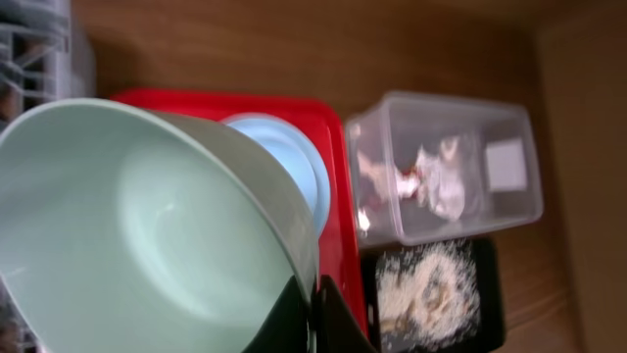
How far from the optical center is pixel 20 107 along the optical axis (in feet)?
0.96

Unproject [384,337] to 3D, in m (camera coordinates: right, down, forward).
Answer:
(0.101, 0.231, 0.455)

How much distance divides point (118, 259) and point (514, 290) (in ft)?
2.30

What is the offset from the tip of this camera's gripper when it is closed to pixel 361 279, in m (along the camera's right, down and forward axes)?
(0.065, 0.107, 0.341)

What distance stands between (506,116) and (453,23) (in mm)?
236

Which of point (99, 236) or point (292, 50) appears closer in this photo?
point (99, 236)

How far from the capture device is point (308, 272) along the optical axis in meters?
0.08

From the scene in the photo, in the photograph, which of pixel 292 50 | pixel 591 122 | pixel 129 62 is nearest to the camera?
pixel 129 62

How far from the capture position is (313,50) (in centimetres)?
46.2

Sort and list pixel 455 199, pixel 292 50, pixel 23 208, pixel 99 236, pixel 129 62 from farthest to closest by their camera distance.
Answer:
pixel 455 199 > pixel 292 50 > pixel 129 62 > pixel 99 236 > pixel 23 208

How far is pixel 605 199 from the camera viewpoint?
675 millimetres

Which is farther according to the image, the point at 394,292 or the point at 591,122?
the point at 591,122

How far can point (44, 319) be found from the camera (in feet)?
0.35

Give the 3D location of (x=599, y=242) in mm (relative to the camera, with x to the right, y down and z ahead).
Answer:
(627, 144, 692)

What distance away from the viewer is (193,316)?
0.13 metres

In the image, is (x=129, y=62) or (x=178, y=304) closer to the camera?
(x=178, y=304)

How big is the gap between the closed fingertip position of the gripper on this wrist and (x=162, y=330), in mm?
74

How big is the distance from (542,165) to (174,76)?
0.77 metres

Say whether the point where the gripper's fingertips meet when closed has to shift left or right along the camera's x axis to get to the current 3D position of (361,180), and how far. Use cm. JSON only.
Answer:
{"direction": "right", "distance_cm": 6.9}

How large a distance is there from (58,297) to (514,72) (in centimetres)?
85.2

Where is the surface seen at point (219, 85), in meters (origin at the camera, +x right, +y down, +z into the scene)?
(-0.117, -0.113, 0.392)

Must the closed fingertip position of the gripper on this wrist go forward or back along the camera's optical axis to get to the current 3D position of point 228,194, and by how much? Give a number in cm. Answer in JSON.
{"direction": "forward", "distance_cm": 2.9}

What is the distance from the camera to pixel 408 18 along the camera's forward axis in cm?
56.5

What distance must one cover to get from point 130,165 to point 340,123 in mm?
360

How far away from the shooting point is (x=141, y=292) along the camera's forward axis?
130 mm

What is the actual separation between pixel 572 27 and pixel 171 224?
0.93 metres

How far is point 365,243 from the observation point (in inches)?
18.02
